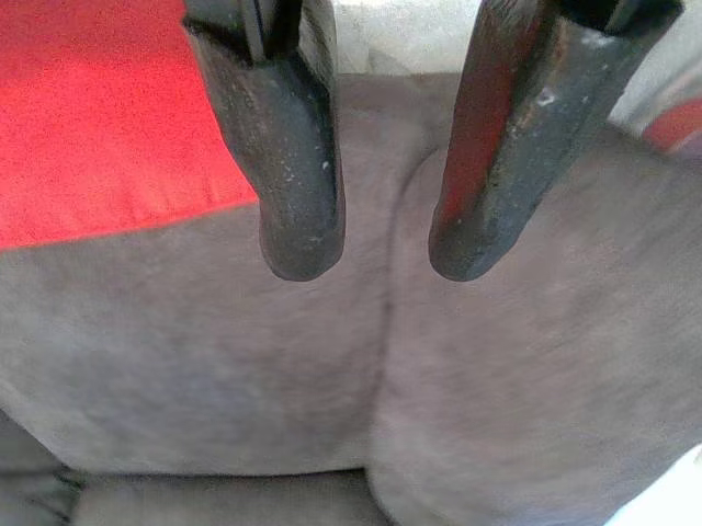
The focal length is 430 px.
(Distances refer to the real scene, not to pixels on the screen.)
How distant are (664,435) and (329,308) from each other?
299mm

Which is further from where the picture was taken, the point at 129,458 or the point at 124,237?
the point at 129,458

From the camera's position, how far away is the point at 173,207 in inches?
14.35

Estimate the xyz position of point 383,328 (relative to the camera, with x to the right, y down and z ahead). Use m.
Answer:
(0.026, 0.053, 0.383)

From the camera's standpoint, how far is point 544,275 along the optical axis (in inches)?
10.63

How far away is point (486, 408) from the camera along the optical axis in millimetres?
345

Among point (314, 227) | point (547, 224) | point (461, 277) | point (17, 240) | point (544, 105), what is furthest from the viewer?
point (17, 240)

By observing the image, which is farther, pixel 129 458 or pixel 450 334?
pixel 129 458

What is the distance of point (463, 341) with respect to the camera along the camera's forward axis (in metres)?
0.319

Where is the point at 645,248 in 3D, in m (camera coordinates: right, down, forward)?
(0.177, -0.012, 0.259)

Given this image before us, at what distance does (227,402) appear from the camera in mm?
528

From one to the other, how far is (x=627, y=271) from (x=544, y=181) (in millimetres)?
242

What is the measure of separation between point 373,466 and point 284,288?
0.282 m

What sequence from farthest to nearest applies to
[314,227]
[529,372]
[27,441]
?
[27,441]
[529,372]
[314,227]

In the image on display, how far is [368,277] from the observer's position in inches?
15.42

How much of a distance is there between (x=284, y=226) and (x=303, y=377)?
1.478 feet

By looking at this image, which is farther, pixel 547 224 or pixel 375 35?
pixel 375 35

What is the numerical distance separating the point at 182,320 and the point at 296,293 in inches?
4.80

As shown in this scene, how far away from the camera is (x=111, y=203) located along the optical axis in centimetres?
36.0

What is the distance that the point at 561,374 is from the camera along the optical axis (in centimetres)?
30.0

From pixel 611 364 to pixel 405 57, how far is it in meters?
0.597

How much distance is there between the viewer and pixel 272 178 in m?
0.063

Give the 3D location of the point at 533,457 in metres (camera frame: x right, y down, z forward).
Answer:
(0.153, 0.161, 0.365)
